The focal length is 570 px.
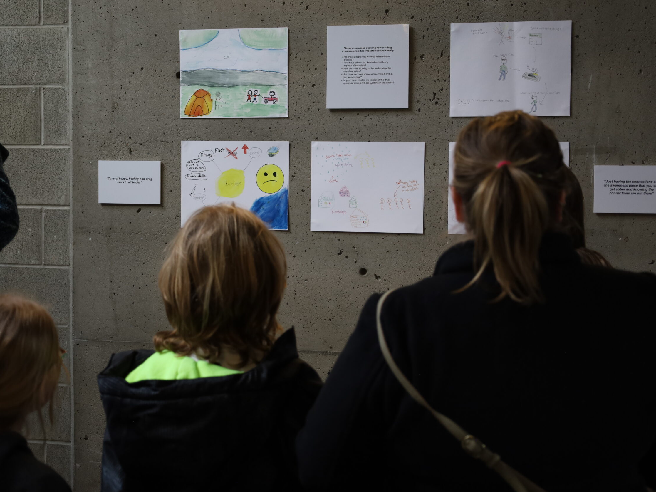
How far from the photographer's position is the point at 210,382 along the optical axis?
1114mm

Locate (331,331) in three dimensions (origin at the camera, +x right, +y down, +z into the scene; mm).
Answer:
(16, 377, 2508)

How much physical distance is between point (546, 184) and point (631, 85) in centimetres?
162

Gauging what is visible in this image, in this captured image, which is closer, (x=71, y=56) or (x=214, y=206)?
(x=214, y=206)

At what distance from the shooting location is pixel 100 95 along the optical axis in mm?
2612

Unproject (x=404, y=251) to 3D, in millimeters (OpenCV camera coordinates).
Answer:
(328, 24, 2437)

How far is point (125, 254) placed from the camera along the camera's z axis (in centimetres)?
262

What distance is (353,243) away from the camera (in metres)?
2.47

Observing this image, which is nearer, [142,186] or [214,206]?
[214,206]

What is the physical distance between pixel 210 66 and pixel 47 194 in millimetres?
990

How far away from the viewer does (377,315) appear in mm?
960

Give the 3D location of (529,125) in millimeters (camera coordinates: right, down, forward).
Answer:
(360, -215, 1011)

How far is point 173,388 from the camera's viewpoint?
1105 millimetres

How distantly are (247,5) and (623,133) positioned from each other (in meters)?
1.67

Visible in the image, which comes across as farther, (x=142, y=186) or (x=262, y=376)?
(x=142, y=186)

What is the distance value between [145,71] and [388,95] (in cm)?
110

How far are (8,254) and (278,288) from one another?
6.66 feet

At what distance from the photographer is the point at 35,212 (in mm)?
2707

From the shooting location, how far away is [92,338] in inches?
104

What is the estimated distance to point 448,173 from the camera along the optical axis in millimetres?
2410

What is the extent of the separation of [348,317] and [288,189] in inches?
24.4
